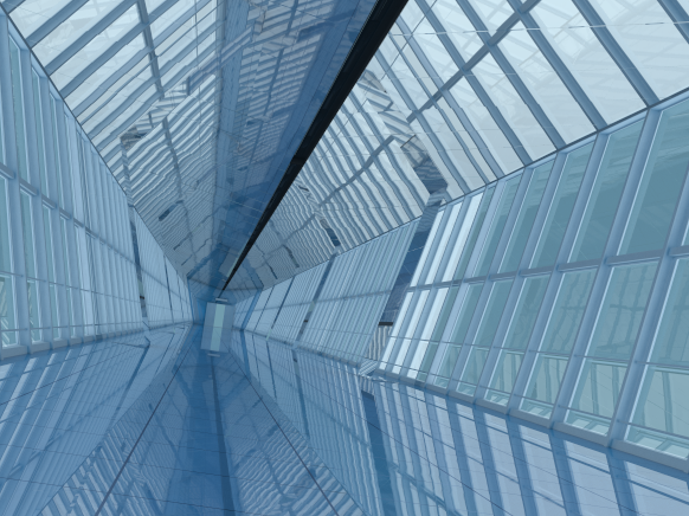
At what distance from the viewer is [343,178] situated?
20.7 meters

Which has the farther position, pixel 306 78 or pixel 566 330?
pixel 566 330

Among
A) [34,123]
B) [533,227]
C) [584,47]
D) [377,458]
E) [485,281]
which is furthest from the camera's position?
[485,281]

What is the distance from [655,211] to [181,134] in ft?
65.9

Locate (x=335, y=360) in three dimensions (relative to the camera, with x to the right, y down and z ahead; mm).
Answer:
(-347, 3183, 35512)

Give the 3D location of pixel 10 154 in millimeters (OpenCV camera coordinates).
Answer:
(-4602, -1354, 13708)

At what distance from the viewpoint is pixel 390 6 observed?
9162mm

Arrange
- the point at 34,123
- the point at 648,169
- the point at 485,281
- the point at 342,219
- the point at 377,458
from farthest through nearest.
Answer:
the point at 648,169
the point at 342,219
the point at 485,281
the point at 34,123
the point at 377,458

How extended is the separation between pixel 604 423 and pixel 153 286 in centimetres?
1810

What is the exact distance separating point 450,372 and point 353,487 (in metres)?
30.9

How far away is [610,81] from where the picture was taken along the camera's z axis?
41.9 ft

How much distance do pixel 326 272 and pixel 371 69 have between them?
32177mm

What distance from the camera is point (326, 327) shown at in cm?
4188

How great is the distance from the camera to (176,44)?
40.7ft

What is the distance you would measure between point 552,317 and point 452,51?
23.1m

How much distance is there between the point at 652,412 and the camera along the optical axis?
1240 inches

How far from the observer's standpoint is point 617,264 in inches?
569

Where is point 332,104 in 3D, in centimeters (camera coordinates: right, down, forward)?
(-15, -204, 1371)

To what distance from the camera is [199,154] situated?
68.7 ft

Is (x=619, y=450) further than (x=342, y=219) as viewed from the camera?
No

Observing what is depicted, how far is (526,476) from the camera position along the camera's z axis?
7957mm

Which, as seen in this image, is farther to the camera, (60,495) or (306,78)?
(306,78)

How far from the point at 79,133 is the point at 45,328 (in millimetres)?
9237
